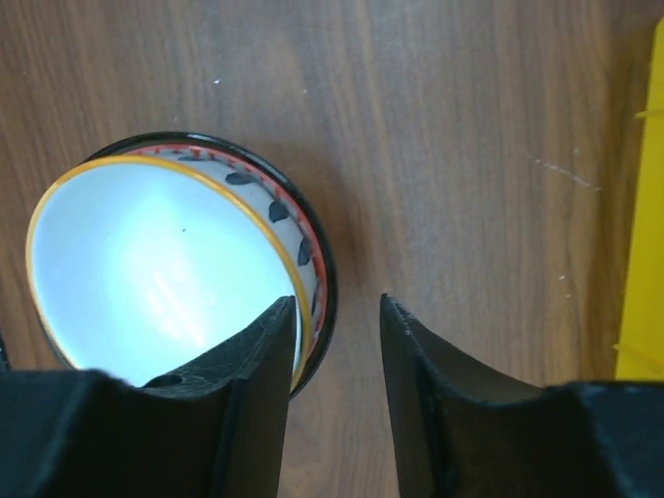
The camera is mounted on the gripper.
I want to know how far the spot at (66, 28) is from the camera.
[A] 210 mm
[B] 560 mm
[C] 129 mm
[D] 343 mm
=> [A] 210 mm
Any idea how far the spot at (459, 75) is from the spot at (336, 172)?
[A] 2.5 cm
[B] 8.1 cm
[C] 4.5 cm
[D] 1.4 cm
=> [B] 8.1 cm
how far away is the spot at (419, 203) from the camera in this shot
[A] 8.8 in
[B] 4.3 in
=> [A] 8.8 in
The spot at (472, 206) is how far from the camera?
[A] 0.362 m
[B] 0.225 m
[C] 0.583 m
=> [B] 0.225 m
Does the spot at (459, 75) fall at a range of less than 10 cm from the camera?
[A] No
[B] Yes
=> [A] No
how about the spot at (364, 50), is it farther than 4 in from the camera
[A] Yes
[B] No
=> [A] Yes
